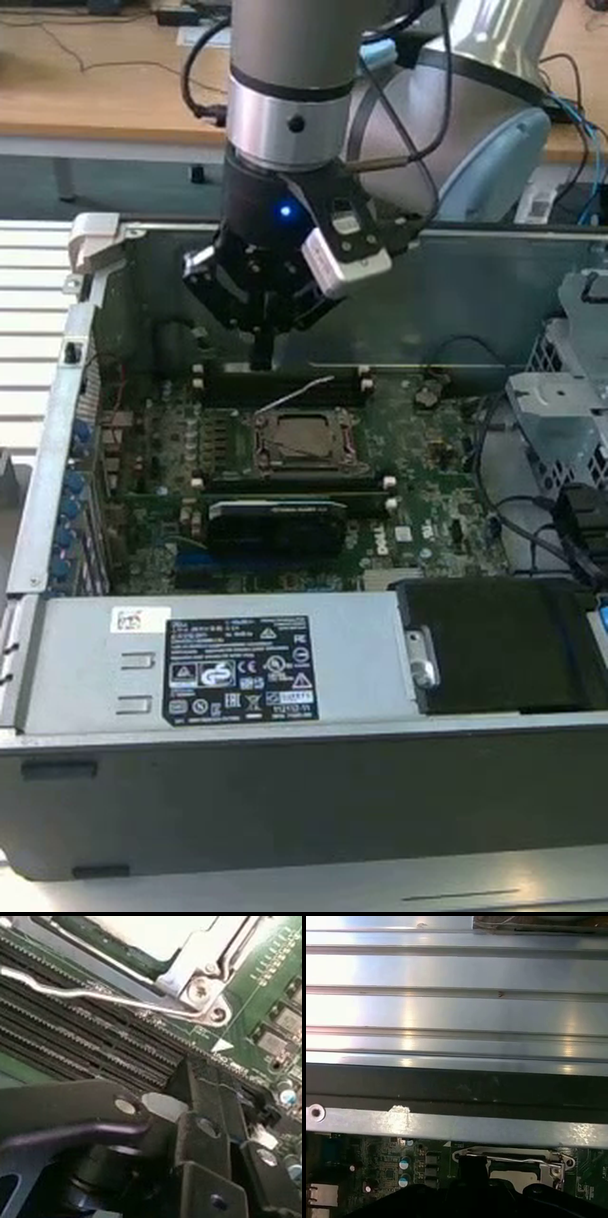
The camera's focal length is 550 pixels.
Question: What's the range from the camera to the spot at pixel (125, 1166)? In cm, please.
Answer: 11 cm.

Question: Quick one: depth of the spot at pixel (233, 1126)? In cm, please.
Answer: 13 cm.

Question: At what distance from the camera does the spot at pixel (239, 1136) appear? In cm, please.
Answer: 13 cm.

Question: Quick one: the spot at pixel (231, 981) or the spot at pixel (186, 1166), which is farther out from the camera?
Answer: The spot at pixel (231, 981).

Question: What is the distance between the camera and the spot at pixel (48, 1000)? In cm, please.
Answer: 20 cm.

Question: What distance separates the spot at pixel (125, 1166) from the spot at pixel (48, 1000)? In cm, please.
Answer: 11 cm.

